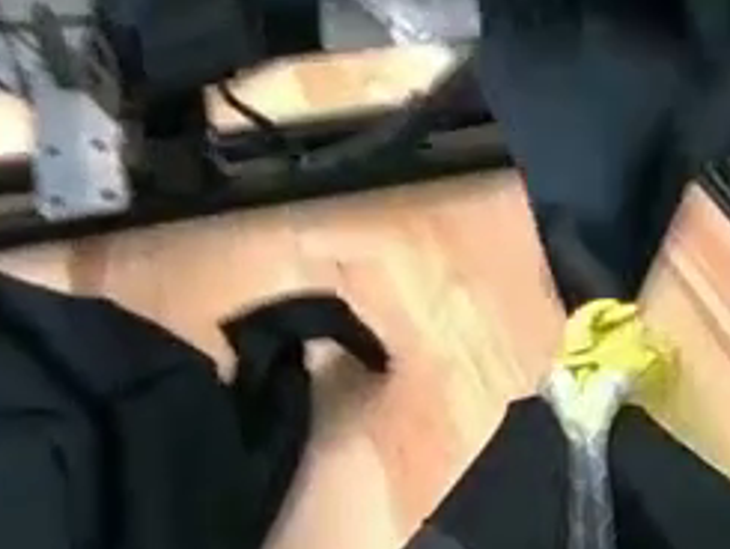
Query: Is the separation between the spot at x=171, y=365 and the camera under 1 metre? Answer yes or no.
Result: Yes.
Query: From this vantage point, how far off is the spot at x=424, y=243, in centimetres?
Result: Roughly 64.1 centimetres.
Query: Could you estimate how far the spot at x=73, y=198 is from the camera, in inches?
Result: Roughly 24.9 inches.
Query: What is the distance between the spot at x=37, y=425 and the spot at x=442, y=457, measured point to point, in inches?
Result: Roughly 7.8 inches.
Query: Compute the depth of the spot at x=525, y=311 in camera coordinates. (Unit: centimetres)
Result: Roughly 59.2 centimetres.
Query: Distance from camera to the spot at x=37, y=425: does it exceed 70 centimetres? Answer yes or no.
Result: No.
